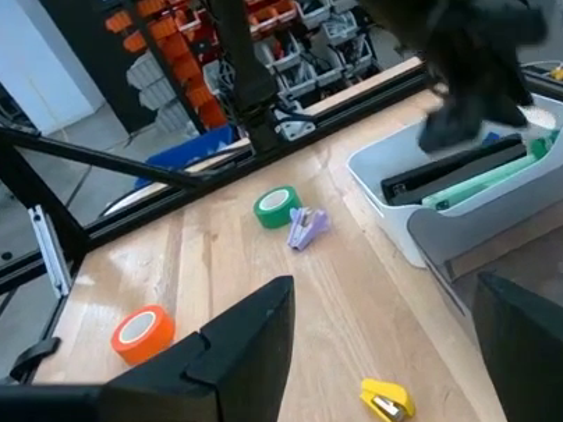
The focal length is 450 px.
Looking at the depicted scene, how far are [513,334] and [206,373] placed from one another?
2.22 inches

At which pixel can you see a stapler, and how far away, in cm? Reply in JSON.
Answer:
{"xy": [388, 403], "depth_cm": 30.2}

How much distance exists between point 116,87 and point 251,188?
4.118 metres

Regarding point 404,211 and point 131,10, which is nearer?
point 404,211

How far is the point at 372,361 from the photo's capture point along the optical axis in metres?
0.353

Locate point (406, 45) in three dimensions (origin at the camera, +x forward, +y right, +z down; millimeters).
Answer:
(353, 100, -133)

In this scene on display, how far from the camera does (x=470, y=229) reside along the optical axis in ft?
1.215

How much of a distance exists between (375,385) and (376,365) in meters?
0.033

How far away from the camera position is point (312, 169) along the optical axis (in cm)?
68.6

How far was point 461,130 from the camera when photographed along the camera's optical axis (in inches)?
12.79

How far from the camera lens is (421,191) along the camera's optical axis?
1.469 feet

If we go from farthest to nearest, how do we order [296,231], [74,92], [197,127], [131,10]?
1. [74,92]
2. [197,127]
3. [131,10]
4. [296,231]

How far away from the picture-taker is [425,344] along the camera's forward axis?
0.341 meters

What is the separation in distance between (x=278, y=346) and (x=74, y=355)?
1.802ft

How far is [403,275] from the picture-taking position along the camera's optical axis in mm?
415

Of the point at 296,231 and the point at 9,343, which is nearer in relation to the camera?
the point at 296,231

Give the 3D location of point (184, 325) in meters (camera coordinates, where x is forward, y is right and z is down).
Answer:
(0.508, -0.103, 0.125)

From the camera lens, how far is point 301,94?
2.323m
